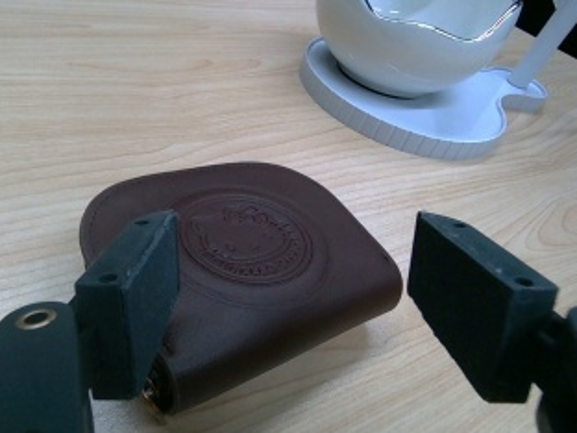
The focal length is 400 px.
Q1. Which one's nearer, the brown leather pouch located at (254,263) or point (461,145)?
A1. Out of the brown leather pouch located at (254,263) and point (461,145), closest to the camera is the brown leather pouch located at (254,263).

Q2. What is the distance between the camera and point (524,121)?
A2. From where the picture was taken, point (524,121) is about 37.8 centimeters away.

Q3. what is distance of point (526,106) to the camera
A3. Point (526,106) sits 39.0 centimeters from the camera.

Q4. Please determine how far apart point (531,411) and the brown leather pouch located at (254,263) are.
A4. The direct distance between point (531,411) and the brown leather pouch located at (254,263) works out to 12.9 centimeters.

Q5. Give me the range from the camera to point (49,119).
A5. The camera depth at point (49,119) is 20.6 centimeters.

